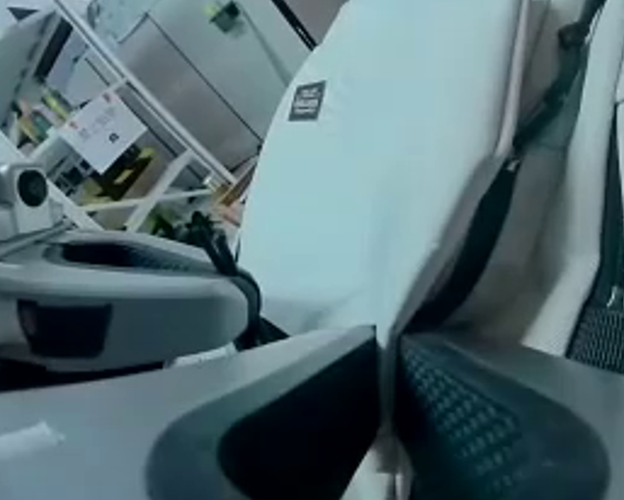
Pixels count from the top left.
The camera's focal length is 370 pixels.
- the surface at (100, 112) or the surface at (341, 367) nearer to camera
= surface at (341, 367)
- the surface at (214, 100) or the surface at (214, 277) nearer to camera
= surface at (214, 277)
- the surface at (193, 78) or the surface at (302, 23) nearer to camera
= surface at (302, 23)
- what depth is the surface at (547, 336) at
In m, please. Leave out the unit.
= 0.09
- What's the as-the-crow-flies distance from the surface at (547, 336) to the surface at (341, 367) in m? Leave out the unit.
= 0.06
